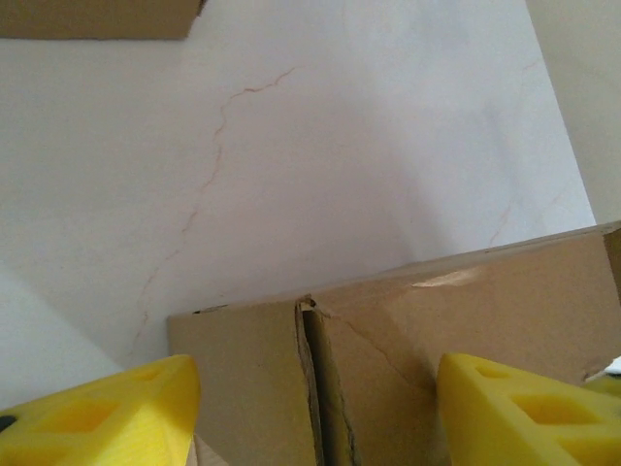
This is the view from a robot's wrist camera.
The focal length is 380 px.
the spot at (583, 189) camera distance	0.498 m
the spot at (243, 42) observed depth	0.264 m
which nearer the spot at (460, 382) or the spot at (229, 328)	the spot at (460, 382)
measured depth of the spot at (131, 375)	0.080 m
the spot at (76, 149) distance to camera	0.199 m
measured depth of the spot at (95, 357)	0.188 m
